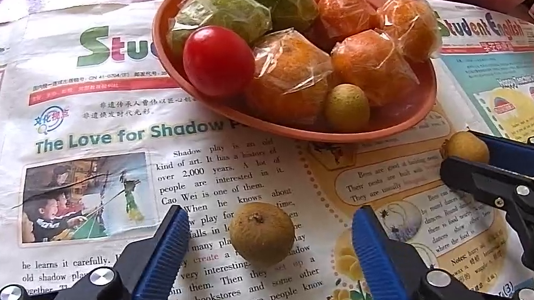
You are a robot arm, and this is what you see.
- If you stretched a string from the newspaper at pixel (14, 152) straight to the red tomato at pixel (216, 58), how long would it be? I need it in cm. No need to be exact. Digits only.
= 11
- Of the orange bowl at pixel (395, 118) and the newspaper at pixel (14, 152), which has the smaller depth?
= newspaper
- Grasp planning: width of the red tomato at pixel (216, 58)? I need it in cm. No need to be exact. Digits only.
= 3
- At what distance from the camera does the brown fruit at pixel (261, 230) appear? I need it in cm. No need to be exact. Digits only.
= 11
- Width of the brown fruit at pixel (261, 230) greater than 4.9 centimeters? Reply YES or NO.
= NO
